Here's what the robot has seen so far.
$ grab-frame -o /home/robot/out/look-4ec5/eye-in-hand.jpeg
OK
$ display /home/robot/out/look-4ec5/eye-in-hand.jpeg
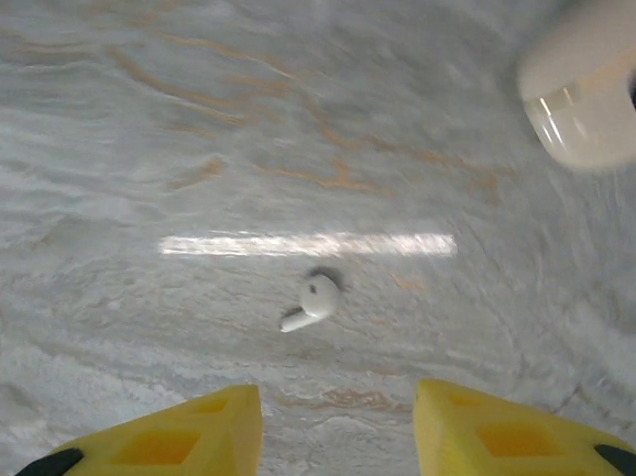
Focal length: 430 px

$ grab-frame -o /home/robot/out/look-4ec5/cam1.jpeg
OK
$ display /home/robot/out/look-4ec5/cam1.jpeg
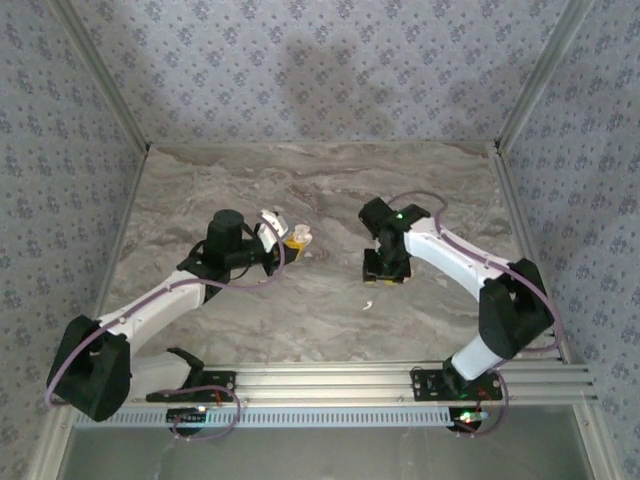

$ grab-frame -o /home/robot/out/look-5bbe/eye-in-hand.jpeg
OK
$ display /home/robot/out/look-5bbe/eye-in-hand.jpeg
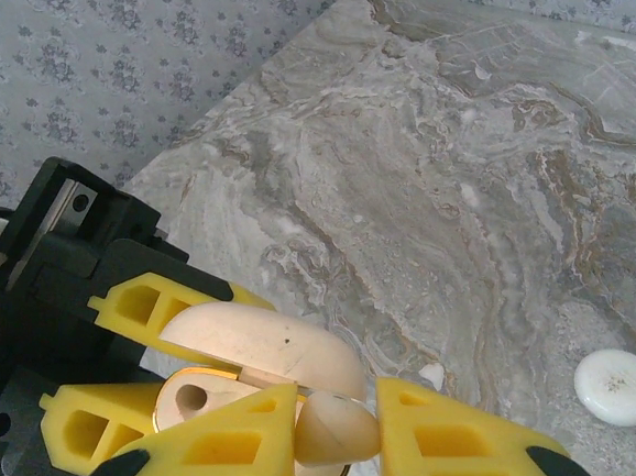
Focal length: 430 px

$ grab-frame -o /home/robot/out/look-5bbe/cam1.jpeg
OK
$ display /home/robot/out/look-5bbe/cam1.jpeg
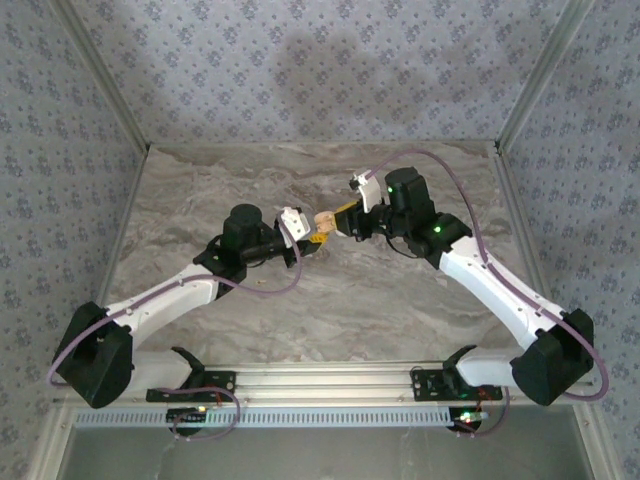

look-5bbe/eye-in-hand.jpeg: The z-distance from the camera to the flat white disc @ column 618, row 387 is 27 centimetres.
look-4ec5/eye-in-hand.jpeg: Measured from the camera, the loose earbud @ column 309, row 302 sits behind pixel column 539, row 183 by 3 centimetres.
